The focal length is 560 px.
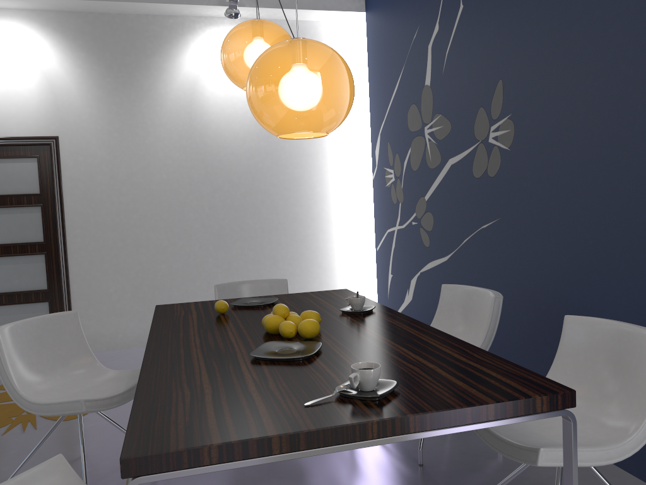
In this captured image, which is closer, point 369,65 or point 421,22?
point 421,22

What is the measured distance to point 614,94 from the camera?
8.26 feet

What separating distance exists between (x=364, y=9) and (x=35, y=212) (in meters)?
3.72

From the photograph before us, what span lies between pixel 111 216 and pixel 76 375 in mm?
2777

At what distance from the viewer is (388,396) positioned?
1.48m

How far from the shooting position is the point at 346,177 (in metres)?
5.92

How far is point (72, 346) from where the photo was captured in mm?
2931

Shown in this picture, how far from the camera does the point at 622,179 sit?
2.50 m

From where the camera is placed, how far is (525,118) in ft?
10.4

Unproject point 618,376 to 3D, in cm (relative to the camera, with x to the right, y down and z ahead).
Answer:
(108, 49, 204)

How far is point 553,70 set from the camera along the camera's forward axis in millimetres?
2909

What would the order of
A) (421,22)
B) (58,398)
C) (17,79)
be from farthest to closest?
(17,79)
(421,22)
(58,398)

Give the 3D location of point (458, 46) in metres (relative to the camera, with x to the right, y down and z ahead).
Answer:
(0.93, -1.34, 3.83)

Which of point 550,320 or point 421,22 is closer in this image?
point 550,320

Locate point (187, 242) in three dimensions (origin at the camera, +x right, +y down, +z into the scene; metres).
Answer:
(-1.35, 0.00, 5.54)

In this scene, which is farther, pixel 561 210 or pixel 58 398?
pixel 561 210

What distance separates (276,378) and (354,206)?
14.4 feet

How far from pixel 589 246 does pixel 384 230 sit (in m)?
2.80

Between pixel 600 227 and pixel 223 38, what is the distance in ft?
13.7

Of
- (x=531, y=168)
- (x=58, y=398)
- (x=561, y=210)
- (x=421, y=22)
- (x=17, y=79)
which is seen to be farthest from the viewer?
(x=17, y=79)

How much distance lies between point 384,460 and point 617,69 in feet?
7.04

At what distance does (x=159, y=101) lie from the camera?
17.7ft

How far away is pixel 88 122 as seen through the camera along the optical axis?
17.3ft
